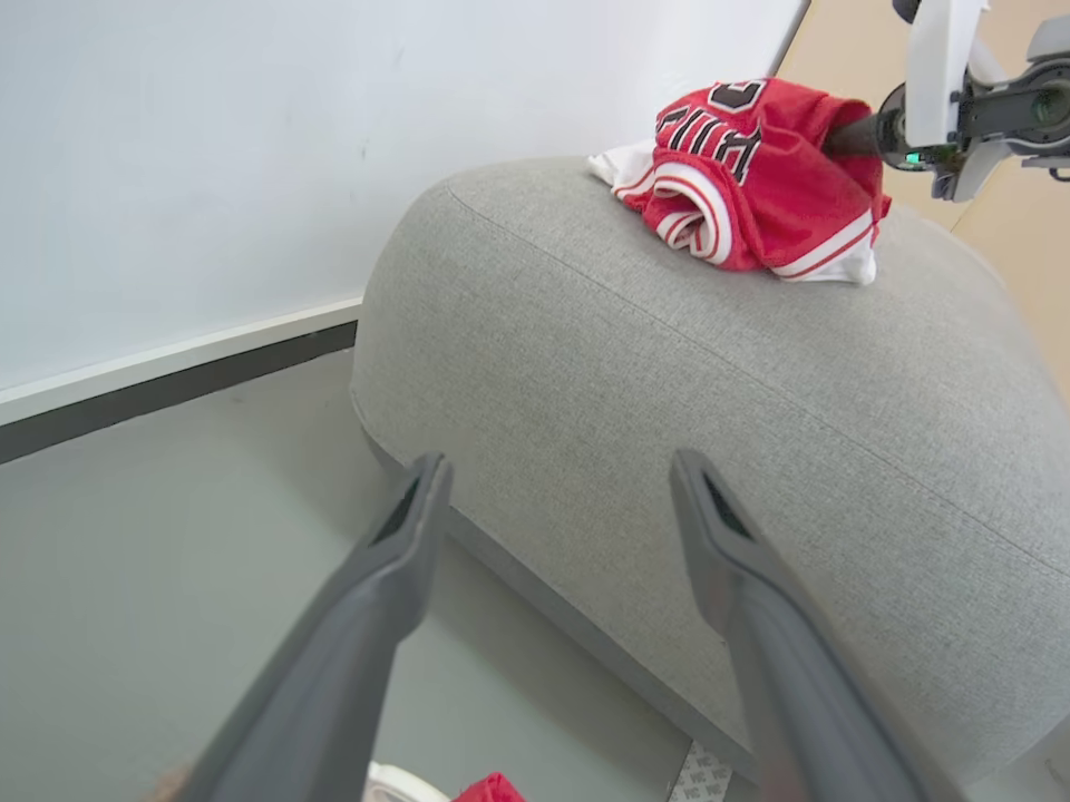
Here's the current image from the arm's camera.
Question: The red garment near column 759, row 167 length (inches)? Round it.
Answer: ~8 inches

Question: I'd like to know the width of the red garment near column 759, row 167. I need it in inches. Round it.
Answer: ~5 inches

Question: Judging from the image, how far is the seat near column 726, row 389 from the red garment near column 759, row 167 (inches)? Round it.
Answer: ~6 inches

